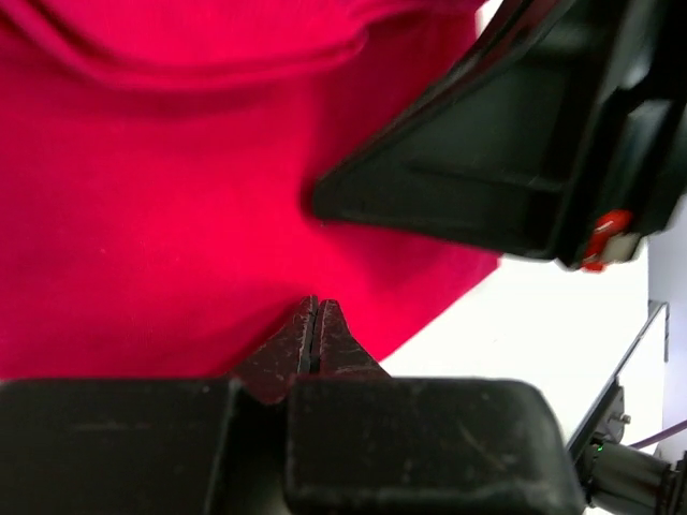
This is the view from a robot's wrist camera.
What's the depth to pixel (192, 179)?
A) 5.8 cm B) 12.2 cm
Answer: B) 12.2 cm
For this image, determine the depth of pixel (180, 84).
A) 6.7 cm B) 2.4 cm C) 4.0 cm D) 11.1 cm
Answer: D) 11.1 cm
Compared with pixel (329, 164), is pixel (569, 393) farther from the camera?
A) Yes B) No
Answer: A) Yes
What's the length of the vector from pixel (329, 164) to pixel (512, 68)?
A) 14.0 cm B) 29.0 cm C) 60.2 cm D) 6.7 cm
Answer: D) 6.7 cm
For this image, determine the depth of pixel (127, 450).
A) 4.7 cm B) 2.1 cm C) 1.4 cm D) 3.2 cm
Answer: D) 3.2 cm
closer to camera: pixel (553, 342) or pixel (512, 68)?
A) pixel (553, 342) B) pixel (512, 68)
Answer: B) pixel (512, 68)
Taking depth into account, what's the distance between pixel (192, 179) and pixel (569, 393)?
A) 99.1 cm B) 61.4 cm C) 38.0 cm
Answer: C) 38.0 cm
